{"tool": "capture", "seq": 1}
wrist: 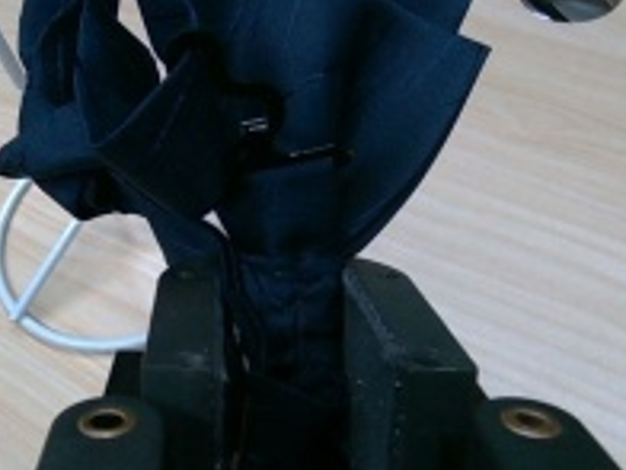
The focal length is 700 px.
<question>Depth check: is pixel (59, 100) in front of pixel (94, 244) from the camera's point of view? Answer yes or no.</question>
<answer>yes</answer>
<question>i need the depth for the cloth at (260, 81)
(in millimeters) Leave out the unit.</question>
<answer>95</answer>
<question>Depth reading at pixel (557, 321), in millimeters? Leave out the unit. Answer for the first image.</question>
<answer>283</answer>
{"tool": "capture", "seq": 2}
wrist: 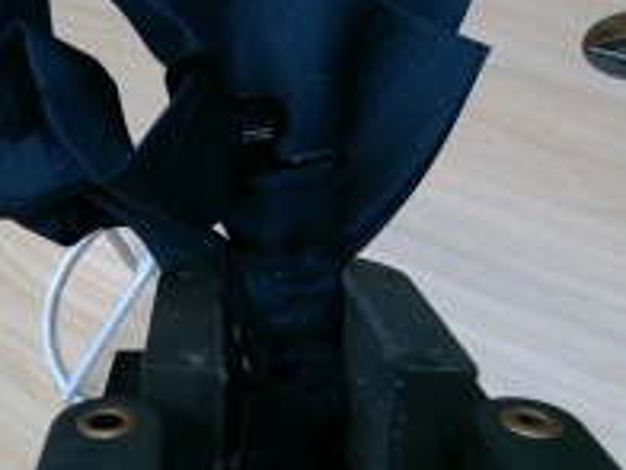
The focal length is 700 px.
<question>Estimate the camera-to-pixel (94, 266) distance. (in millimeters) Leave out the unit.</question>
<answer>344</answer>
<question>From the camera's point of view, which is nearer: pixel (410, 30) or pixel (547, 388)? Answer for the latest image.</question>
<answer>pixel (410, 30)</answer>
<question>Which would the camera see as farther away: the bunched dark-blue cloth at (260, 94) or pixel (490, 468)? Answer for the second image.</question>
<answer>bunched dark-blue cloth at (260, 94)</answer>
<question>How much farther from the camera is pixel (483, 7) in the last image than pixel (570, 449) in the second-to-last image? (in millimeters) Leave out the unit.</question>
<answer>332</answer>
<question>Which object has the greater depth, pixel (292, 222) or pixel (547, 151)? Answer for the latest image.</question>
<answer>pixel (547, 151)</answer>
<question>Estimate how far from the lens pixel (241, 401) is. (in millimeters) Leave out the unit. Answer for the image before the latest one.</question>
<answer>91</answer>
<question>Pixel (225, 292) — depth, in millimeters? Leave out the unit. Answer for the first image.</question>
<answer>95</answer>
